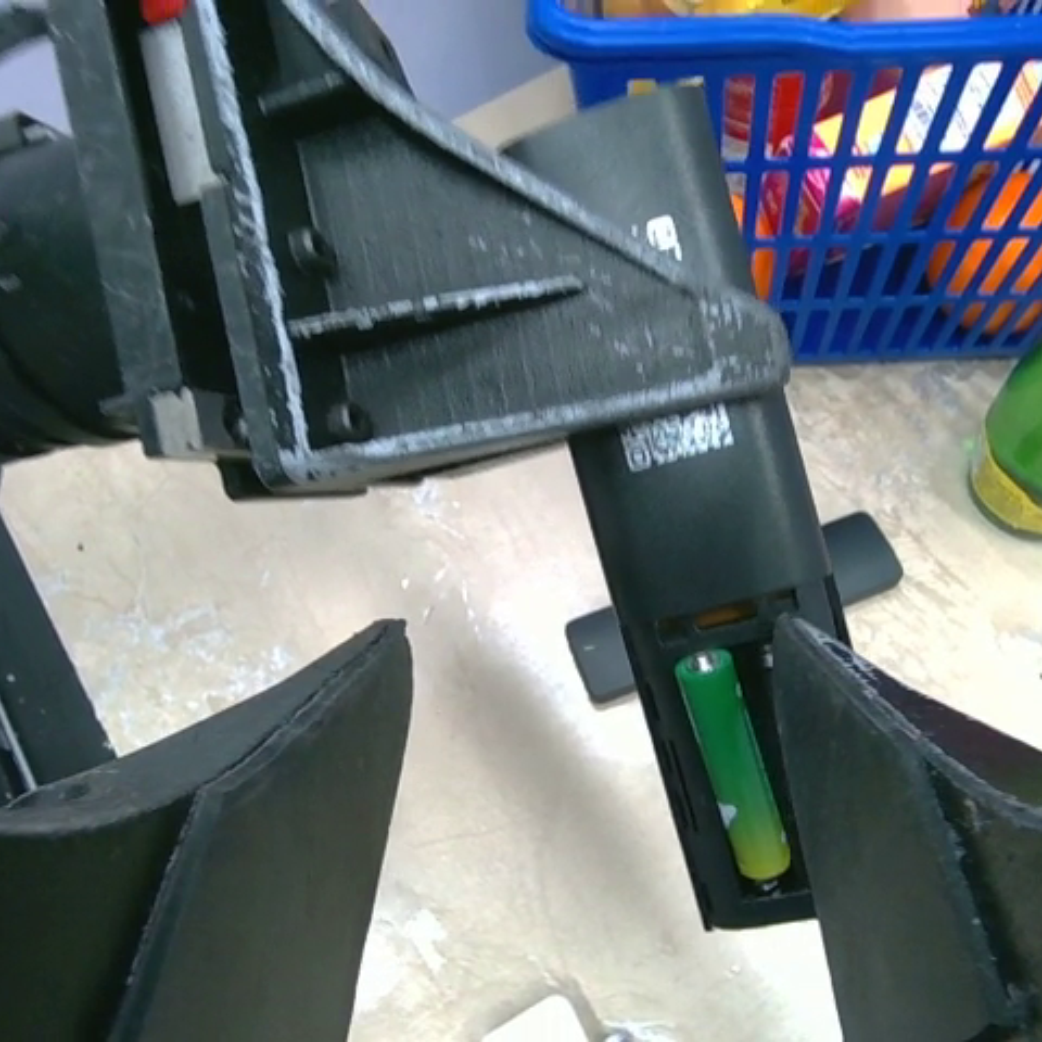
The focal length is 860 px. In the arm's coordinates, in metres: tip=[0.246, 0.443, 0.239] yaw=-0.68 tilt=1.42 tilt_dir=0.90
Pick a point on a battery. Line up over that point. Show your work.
Battery: pixel (708, 682)
Where the gripper would land: (622, 866)
Offset right in the picture ≈ 0.021 m
Offset up in the picture ≈ -0.008 m, after correcting for the viewing angle (in raw pixels, the point is above the landing spot)
Picture right, in the arm's axes = (cos(yaw), sin(yaw)) = (cos(-0.68), sin(-0.68)) = (0.778, -0.629)
Picture up, in the arm's axes = (-sin(yaw), cos(yaw)) = (0.629, 0.778)
Move = offset right * picture right + offset up * picture up = 0.021 * (0.778, -0.629) + (-0.008) * (0.629, 0.778) = (0.011, -0.019) m
Goal = tip + move = (0.246, 0.443) + (0.011, -0.019) = (0.257, 0.424) m
Distance to move = sqrt(0.011^2 + (-0.019)^2) = 0.022 m
Lined up before the move (within 0.02 m)? 0.022 >= 0.02, so no
